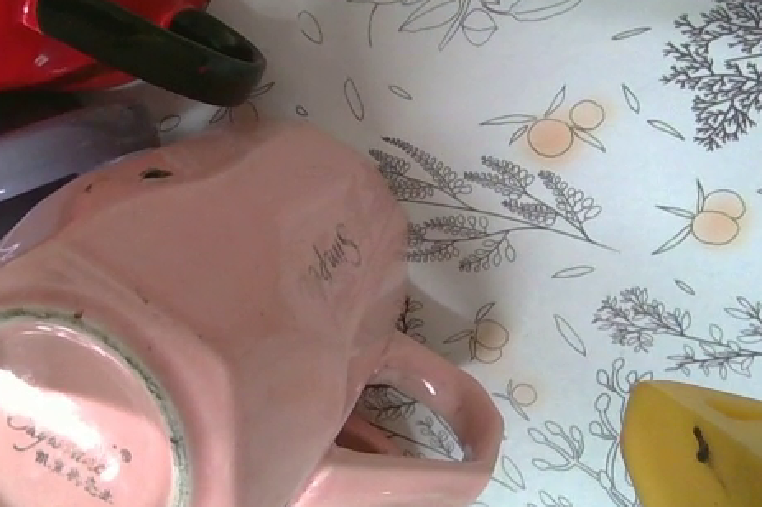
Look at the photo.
The planar move that aligns the end effector with the handle at (198, 58) is 2.3 centimeters left and 3.3 centimeters up.
According to the wrist camera, the mug at (168, 344) sits relative to the claw's center line at 1.0 centimeters up.
The lateral move that lines the hand up with the mug at (168, 344) is 2.0 centimeters left.
In the gripper's forward direction, the gap from the tips to the handle at (198, 58) measures 7.6 centimeters.
